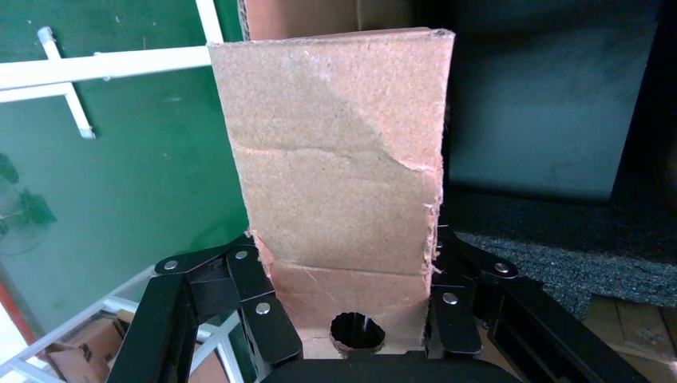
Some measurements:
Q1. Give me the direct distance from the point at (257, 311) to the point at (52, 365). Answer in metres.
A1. Best guess: 2.173m.

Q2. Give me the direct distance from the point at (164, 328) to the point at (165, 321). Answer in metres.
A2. Best guess: 0.003m.

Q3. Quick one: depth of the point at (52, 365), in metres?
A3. Estimated at 1.626m.

